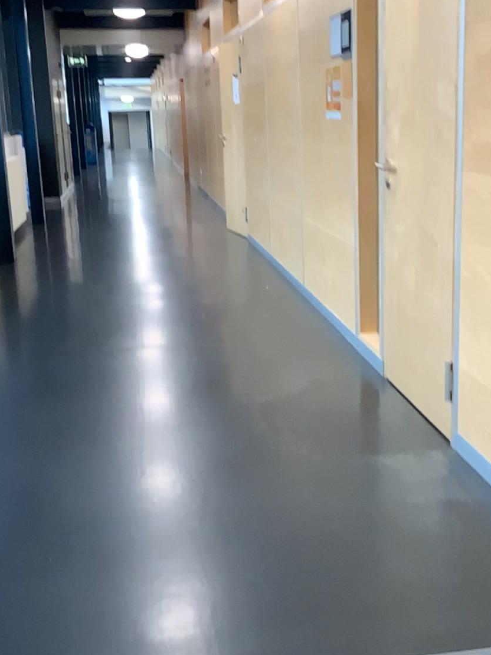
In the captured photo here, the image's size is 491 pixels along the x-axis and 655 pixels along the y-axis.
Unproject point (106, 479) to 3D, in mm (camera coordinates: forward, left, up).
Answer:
(3494, 509, -559)

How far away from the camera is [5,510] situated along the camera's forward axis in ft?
10.6

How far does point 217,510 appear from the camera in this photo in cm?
318

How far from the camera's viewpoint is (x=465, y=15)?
3313 millimetres

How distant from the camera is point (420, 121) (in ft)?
12.8

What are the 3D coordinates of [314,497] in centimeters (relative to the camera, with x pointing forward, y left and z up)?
(327, -24, -59)

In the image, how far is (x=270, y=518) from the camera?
3.10 meters

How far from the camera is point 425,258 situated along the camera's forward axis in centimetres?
389

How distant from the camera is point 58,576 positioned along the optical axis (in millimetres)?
2748

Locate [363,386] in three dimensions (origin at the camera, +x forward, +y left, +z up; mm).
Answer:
(4609, -581, -291)

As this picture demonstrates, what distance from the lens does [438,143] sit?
361 centimetres

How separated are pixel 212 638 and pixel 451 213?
74.1 inches

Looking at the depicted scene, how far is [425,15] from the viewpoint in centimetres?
378
